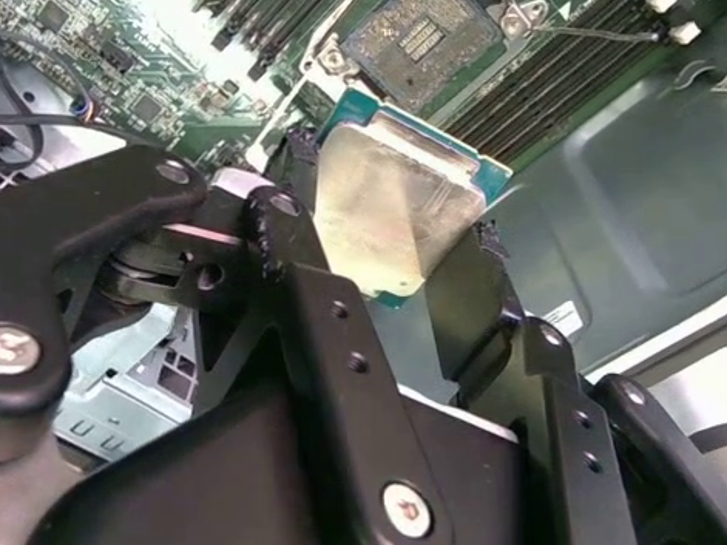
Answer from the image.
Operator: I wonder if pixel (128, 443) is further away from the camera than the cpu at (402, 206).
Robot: Yes
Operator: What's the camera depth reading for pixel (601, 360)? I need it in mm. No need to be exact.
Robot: Roughly 215 millimeters
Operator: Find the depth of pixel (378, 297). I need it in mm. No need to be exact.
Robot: Roughly 166 millimeters
